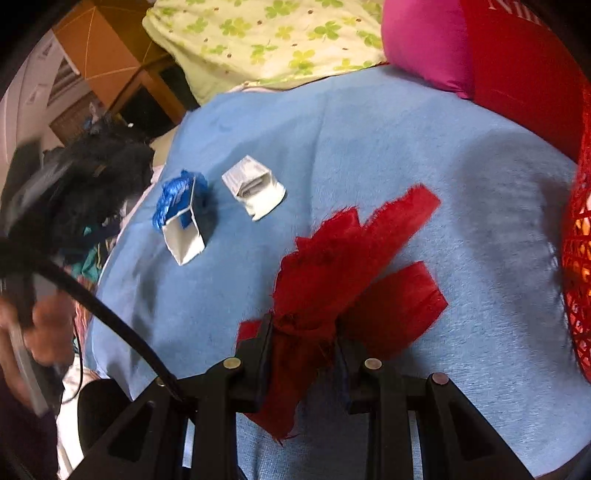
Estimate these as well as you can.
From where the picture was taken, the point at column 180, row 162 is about 0.511 meters away.
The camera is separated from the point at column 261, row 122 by 0.402 meters.
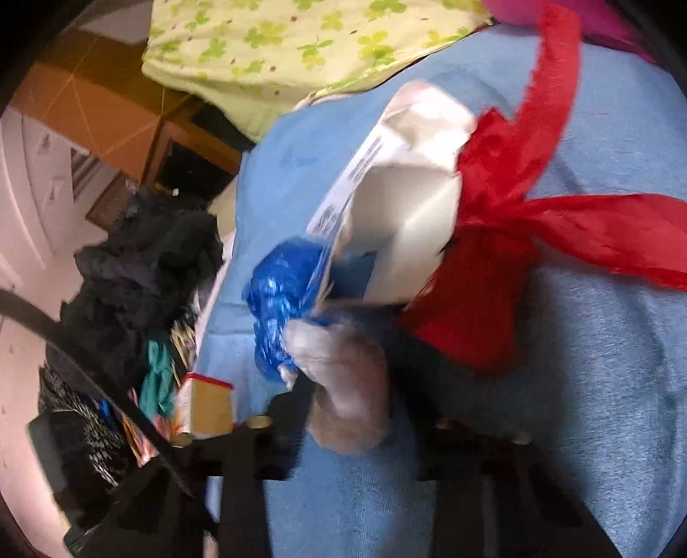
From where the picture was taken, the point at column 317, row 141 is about 0.403 meters away.
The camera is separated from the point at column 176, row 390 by 0.454 meters.
